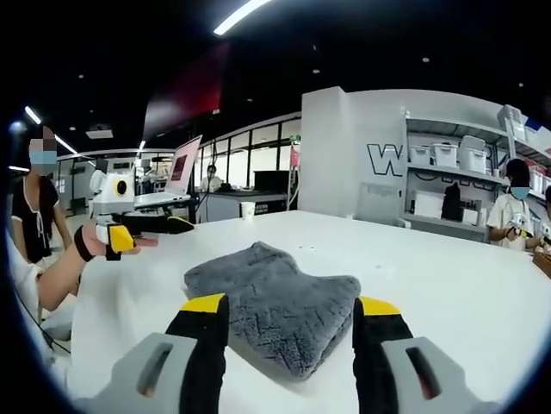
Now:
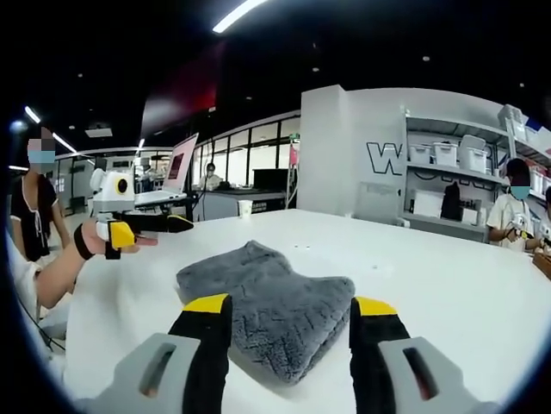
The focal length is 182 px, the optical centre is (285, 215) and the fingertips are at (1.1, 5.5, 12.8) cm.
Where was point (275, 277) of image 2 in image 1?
[283, 276]
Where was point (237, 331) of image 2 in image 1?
[249, 329]
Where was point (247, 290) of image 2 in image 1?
[257, 288]
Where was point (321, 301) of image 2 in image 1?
[329, 298]
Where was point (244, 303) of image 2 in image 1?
[254, 301]
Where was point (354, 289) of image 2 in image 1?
[360, 287]
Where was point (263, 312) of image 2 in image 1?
[274, 310]
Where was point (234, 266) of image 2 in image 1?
[242, 267]
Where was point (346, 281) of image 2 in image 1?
[352, 280]
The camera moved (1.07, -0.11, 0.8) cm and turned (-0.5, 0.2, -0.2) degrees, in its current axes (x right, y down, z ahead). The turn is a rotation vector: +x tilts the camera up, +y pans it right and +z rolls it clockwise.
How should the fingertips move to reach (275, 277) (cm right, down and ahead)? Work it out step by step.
Match in image 1: (283, 276)
Lens distortion: small
With the camera's turn undone = (283, 276) rotated by (0.5, -0.2, 0.2) degrees = (282, 274)
Parallax in x = 282 - 275 = 7 px, too small to triangulate
Depth: about 25.6 cm
Right of the camera: about -1.6 cm
Down from the camera: about 9.0 cm
From the fingertips = (right, down, depth) - fingertips = (-1.6, 9.0, 25.6) - (1.1, 5.5, 12.8) = (-2.7, 3.5, 12.8) cm
Between the fingers? no
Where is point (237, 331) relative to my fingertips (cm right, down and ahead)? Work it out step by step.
Match in image 1: (249, 329)
Lens distortion: too large to triangulate
Depth: about 15.1 cm
Right of the camera: about -4.9 cm
Down from the camera: about 11.6 cm
From the fingertips = (right, down, depth) - fingertips = (-4.9, 11.6, 15.1) - (1.1, 5.5, 12.8) = (-6.0, 6.1, 2.3) cm
Between the fingers? no
